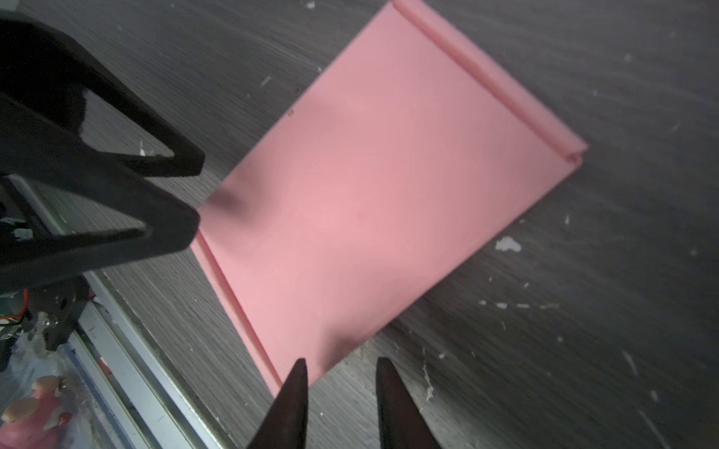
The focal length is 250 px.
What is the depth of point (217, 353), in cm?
17.5
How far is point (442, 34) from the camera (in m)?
0.104
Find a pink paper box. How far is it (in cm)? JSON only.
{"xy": [415, 150], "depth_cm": 10.4}
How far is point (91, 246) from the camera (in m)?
0.081
